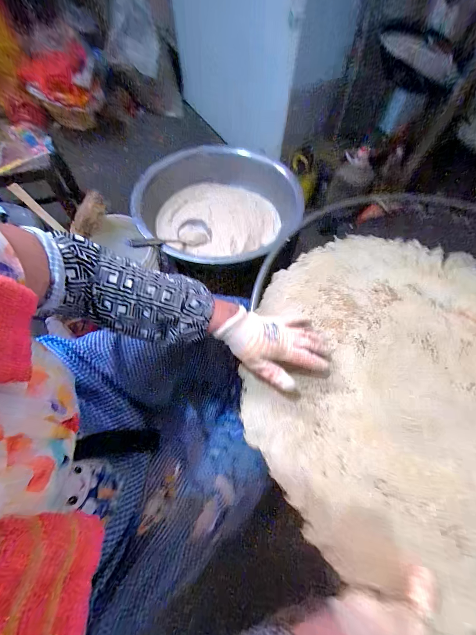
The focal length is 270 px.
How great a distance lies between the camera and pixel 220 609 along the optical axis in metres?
0.334

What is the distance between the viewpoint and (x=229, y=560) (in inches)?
14.80

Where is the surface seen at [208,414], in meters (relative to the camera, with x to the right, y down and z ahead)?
(-0.052, 0.174, 0.479)

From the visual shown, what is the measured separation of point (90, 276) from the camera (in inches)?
13.06

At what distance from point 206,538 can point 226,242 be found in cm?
77.2

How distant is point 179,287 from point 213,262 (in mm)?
368

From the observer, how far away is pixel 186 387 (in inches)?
18.24

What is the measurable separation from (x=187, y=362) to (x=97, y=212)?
1.989ft

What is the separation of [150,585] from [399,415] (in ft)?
1.334

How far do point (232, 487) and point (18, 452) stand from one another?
13.15 inches

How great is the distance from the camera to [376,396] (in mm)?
422

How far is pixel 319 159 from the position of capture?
3.784 ft

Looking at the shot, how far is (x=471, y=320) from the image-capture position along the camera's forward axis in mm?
492

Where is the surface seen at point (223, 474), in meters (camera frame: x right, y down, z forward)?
(-0.024, 0.265, 0.449)

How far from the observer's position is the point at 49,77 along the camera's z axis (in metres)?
1.526

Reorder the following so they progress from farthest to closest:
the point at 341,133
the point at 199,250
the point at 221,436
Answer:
the point at 341,133 → the point at 199,250 → the point at 221,436

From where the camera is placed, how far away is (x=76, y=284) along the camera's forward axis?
31.8 cm

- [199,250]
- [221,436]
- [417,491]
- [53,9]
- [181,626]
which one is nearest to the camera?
[181,626]

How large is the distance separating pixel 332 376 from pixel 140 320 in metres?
0.312

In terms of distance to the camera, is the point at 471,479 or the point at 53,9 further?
the point at 53,9

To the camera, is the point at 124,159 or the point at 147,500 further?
the point at 124,159

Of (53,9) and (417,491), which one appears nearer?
(417,491)

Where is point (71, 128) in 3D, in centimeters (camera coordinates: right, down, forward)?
(-102.9, -116.6, 164.8)
